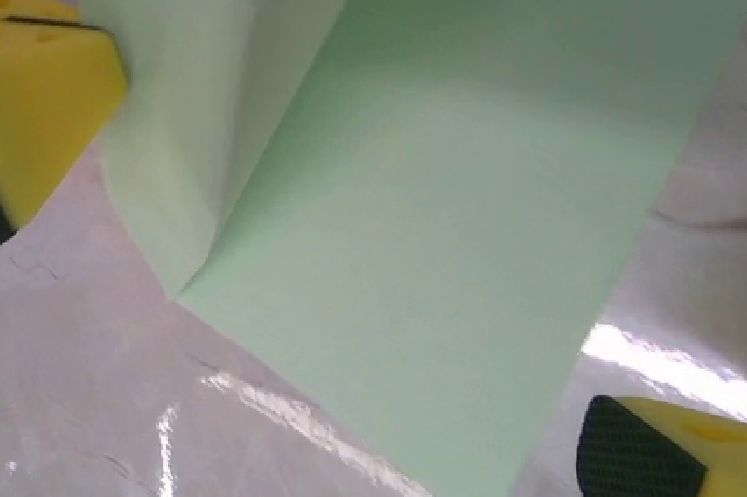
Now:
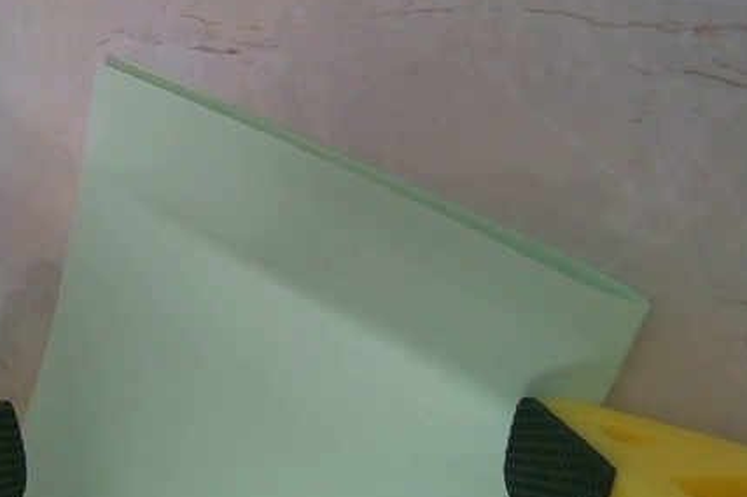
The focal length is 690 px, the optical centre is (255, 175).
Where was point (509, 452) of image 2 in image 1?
on the gripper
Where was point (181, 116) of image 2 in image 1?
out of view
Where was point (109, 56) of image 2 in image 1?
out of view
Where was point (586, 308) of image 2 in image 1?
out of view
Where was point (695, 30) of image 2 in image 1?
out of view
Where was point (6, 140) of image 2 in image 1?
out of view
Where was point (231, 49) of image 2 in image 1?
out of view
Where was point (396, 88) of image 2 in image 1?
out of view
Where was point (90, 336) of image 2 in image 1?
out of view
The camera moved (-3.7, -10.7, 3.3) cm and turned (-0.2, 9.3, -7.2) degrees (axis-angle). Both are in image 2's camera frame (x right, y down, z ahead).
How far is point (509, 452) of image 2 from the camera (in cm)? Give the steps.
Match in image 1: it moves with the camera, so can't triangulate
Estimated depth ≈ 9.4 cm
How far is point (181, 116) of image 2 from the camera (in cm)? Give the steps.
Match in image 1: out of view, so can't triangulate
Estimated depth ≈ 12.0 cm
